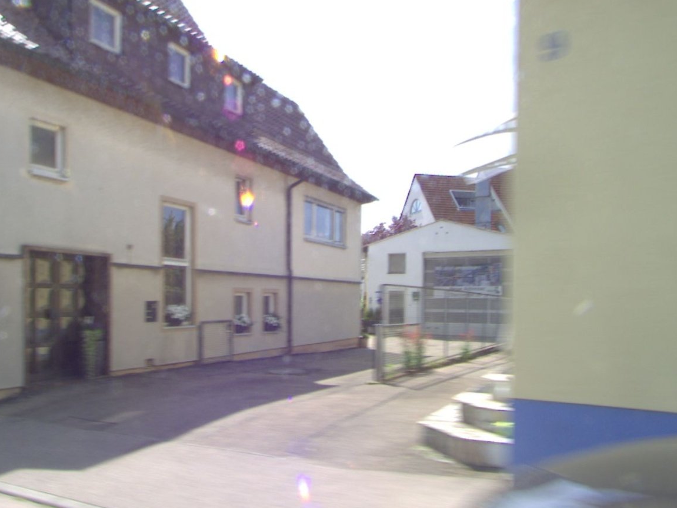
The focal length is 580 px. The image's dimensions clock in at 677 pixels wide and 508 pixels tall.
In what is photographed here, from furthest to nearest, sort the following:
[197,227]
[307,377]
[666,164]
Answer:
1. [197,227]
2. [307,377]
3. [666,164]

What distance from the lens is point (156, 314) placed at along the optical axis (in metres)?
10.8

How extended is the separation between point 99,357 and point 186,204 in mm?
3774

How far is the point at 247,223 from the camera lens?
14.0 m

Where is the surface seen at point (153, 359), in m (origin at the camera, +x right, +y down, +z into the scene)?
(-3.62, 1.97, 10.82)

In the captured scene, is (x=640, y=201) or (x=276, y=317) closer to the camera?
(x=640, y=201)

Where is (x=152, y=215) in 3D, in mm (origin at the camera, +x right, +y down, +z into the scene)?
(-3620, -721, 10987)

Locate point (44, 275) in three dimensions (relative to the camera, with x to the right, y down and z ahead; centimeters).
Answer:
(-583, 40, 1089)

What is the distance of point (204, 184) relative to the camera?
12542 millimetres

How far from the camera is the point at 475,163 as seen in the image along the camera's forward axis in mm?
7166

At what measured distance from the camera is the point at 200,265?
12302 millimetres

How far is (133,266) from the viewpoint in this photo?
34.0ft

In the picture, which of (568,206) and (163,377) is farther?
(163,377)

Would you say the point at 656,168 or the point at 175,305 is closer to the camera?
the point at 656,168

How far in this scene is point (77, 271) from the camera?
11.6 m

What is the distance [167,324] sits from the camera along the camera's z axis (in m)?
11.4

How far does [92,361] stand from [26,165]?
3226mm

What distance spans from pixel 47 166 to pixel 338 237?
1129cm

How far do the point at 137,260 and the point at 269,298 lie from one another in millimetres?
5154

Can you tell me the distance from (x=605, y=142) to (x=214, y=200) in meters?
9.70

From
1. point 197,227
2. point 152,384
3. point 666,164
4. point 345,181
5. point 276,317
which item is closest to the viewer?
point 666,164

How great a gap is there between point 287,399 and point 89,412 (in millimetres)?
2817

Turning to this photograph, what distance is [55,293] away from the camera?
9227mm
